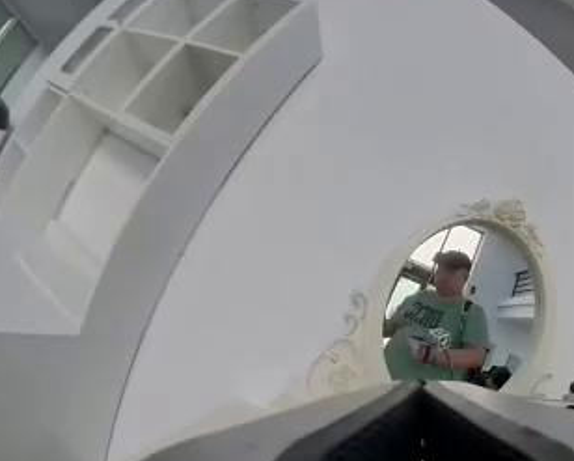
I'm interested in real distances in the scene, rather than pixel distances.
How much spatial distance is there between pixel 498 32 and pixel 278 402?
68.25 inches

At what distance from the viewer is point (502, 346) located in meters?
0.600

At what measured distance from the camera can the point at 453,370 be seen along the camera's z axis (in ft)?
2.049

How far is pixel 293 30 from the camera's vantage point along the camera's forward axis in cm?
87.2

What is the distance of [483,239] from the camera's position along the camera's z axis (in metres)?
0.695

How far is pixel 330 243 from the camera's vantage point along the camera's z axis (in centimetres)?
82.8

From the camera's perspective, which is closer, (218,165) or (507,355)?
(507,355)

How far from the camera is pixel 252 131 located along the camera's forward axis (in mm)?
997

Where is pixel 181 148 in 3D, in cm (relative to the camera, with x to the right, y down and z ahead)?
(-28.7, -21.3, 79.0)

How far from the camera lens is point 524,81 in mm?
804

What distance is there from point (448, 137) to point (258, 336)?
87.8 cm

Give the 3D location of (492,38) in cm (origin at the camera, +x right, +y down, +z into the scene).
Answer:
(83.9, -93.1, 91.3)

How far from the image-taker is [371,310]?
711mm

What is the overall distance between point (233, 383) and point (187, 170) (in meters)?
0.607

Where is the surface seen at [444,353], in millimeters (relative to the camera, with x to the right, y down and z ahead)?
(407, 349, 645)

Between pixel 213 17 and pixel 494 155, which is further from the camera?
pixel 213 17

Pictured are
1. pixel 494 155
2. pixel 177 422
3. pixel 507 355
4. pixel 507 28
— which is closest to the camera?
pixel 507 355

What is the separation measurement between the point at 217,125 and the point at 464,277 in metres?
0.849

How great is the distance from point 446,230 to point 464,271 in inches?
5.38

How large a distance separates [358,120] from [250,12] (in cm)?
62.9

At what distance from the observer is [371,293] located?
0.725m

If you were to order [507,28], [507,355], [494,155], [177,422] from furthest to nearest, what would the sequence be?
[507,28] > [177,422] > [494,155] > [507,355]

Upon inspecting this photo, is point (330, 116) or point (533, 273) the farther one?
point (330, 116)
